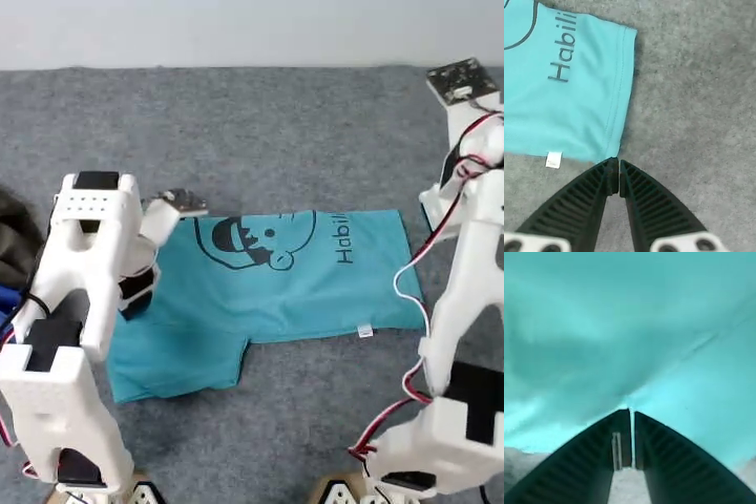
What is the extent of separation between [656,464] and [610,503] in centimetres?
10.2

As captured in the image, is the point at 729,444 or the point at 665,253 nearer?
the point at 665,253

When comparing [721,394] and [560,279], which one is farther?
[721,394]

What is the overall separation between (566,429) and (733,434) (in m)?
0.076

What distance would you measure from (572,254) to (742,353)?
7.7 cm

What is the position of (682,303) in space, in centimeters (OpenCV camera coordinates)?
(1.8, -2.6, 12.9)

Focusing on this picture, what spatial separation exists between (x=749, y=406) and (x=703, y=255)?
0.245 feet

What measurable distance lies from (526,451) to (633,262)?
0.084m

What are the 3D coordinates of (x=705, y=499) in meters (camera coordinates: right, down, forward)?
(0.018, 0.029, 0.091)

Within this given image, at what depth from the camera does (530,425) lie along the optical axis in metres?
0.145

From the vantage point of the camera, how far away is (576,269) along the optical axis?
11.5cm

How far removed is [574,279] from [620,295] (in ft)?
0.052

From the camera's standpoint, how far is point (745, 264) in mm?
125

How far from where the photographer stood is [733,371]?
0.497 ft

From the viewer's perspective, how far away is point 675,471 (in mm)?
102

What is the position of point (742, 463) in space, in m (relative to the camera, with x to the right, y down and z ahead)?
(0.060, 0.046, 0.200)

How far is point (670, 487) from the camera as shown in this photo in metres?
0.096

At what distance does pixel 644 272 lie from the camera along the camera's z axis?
0.120 m

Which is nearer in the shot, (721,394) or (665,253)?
(665,253)

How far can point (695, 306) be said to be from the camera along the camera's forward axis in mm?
130

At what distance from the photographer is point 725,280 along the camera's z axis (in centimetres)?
12.7
